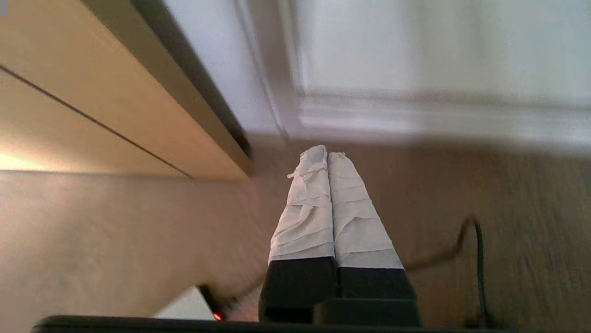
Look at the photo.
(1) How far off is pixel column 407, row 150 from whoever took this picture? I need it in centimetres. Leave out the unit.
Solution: 77.4
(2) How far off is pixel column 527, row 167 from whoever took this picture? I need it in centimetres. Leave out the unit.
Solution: 74.8
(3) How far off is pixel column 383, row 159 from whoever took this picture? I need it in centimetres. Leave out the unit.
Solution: 76.8
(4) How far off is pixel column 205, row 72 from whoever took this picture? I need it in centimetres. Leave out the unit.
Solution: 49.2
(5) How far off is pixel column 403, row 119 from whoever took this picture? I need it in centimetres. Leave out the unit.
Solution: 70.9
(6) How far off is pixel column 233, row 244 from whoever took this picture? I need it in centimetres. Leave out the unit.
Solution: 72.4
